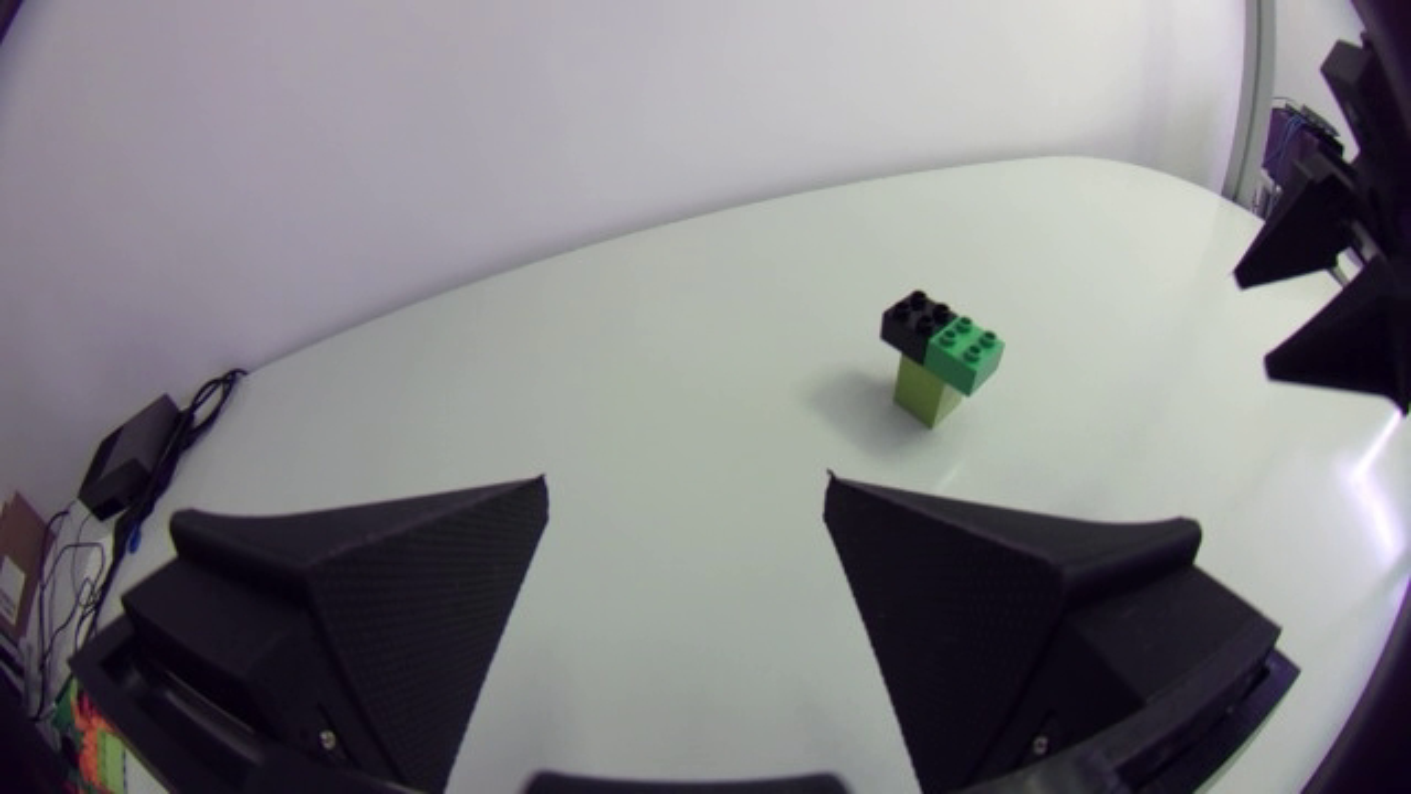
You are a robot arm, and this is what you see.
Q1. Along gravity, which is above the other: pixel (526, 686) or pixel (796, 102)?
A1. pixel (796, 102)

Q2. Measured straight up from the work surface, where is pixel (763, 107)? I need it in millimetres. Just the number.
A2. 96

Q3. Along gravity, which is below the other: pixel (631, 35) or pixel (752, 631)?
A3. pixel (752, 631)

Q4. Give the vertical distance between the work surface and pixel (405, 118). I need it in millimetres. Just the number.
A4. 182

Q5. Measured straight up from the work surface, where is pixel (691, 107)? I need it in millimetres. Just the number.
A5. 110

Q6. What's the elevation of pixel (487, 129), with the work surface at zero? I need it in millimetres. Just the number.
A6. 142

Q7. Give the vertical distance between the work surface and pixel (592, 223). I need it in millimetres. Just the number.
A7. 15

